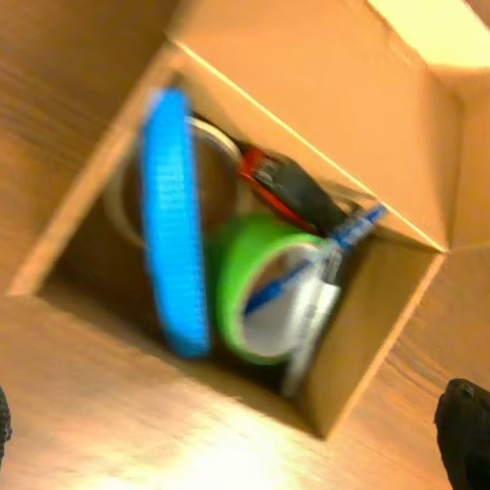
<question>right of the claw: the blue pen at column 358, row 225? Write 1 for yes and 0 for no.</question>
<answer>1</answer>
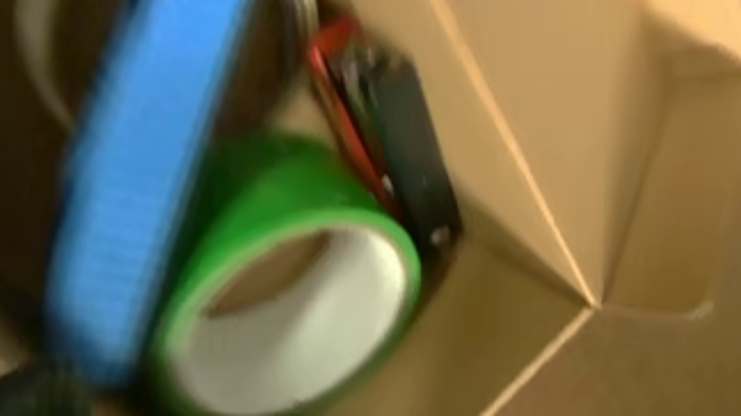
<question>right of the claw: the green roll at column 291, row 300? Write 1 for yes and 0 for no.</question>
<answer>0</answer>
